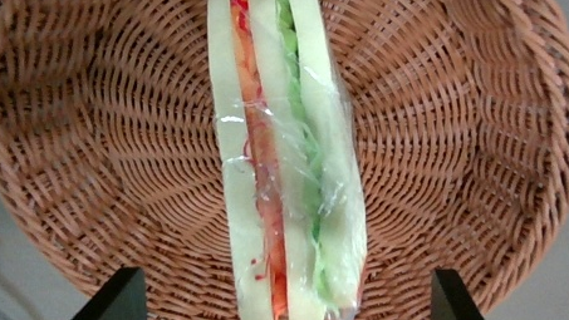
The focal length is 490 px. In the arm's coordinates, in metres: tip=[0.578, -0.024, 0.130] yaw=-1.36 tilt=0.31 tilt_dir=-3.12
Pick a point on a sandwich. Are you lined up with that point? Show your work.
Sandwich: at (285, 202)
Going straight down, the gripper lands at: (297, 242)
Offset right in the picture ≈ -0.006 m
Offset up in the picture ≈ 0.010 m
Picture right, in the arm's axes = (cos(yaw), sin(yaw)) = (cos(-1.36), sin(-1.36)) = (0.209, -0.978)
Picture up, in the arm's axes = (-sin(yaw), cos(yaw)) = (0.978, 0.209)
Move = offset right · picture right + offset up · picture up = -0.006 · (0.209, -0.978) + 0.010 · (0.978, 0.209) = (0.009, 0.008) m
Goal = tip + move = (0.578, -0.024) + (0.009, 0.008) = (0.587, -0.016) m
Distance to move = √(0.009² + 0.008²) = 0.012 m
Lined up (within 0.02 m)? 0.012 < 0.02, so yes
